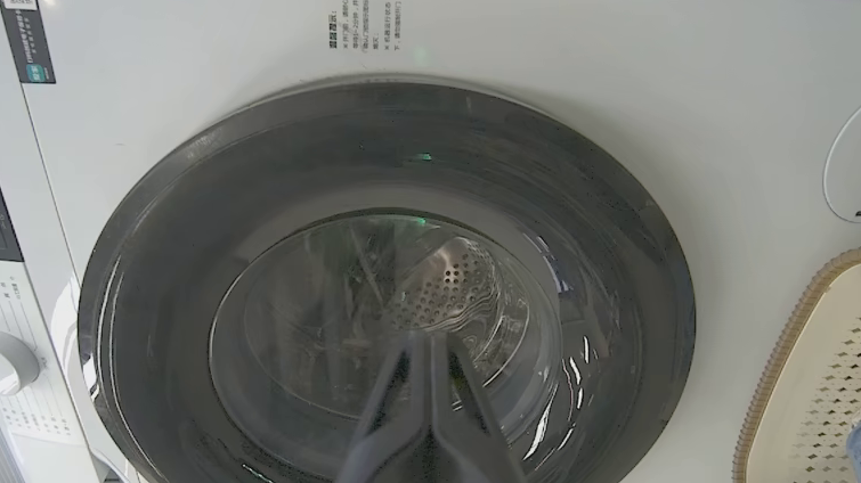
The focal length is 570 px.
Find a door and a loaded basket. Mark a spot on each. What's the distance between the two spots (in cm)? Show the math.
Door: at (163, 301), depth ≈ 39.9 cm
Loaded basket: at (779, 393), depth ≈ 45.8 cm
Difference across the image ≈ 48.4 cm
Depth difference = 45.8 - 39.9 = 5.9 cm
Straight-line distance = sqrt(difference across the image^2 + depth difference^2) = sqrt(48.4^2 + 5.9^2) = 48.8 cm
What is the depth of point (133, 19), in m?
0.332
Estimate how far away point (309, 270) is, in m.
0.456
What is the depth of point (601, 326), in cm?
41.7
